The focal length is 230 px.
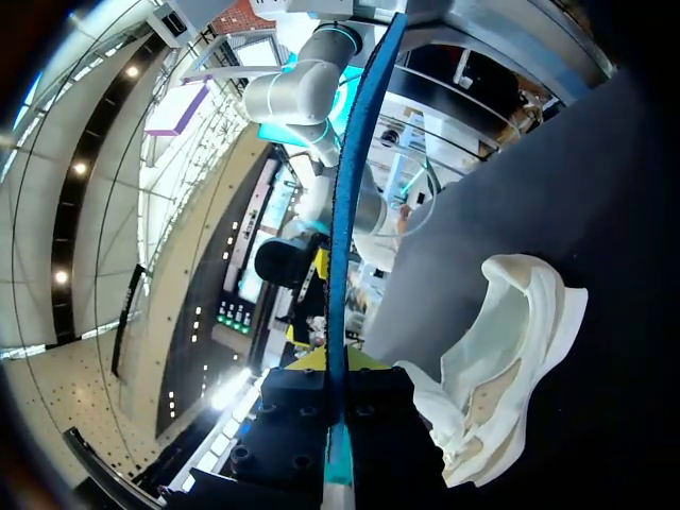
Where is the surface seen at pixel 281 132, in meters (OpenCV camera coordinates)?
(-0.370, -0.830, 1.255)

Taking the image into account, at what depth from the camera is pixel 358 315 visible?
271.4 cm

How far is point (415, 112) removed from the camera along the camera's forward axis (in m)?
2.10

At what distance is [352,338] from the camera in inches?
98.45

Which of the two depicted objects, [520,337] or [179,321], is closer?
[520,337]

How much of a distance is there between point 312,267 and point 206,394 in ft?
25.24

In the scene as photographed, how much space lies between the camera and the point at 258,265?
1.062ft

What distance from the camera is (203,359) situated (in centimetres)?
565.3

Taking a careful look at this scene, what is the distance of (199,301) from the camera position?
19.263ft

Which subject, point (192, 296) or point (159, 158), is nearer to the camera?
point (159, 158)

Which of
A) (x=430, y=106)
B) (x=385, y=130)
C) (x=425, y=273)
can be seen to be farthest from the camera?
(x=385, y=130)

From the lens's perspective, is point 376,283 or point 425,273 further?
point 376,283

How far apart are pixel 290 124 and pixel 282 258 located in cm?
30.7

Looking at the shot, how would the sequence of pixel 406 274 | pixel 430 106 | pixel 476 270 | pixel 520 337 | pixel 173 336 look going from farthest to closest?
pixel 173 336 → pixel 430 106 → pixel 406 274 → pixel 476 270 → pixel 520 337

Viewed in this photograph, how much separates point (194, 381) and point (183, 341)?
1.38m

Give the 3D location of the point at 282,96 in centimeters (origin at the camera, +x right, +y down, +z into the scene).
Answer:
(-10.8, -31.8, 34.1)

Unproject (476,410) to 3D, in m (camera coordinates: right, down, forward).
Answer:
(0.106, 0.115, 0.118)

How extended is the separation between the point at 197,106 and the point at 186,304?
5837mm

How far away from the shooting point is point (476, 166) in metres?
1.68

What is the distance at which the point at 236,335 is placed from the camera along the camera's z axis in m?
6.15

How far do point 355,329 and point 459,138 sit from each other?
7.569ft

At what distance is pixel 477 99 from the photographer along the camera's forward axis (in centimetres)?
120.3

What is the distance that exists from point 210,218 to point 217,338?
12.017 ft
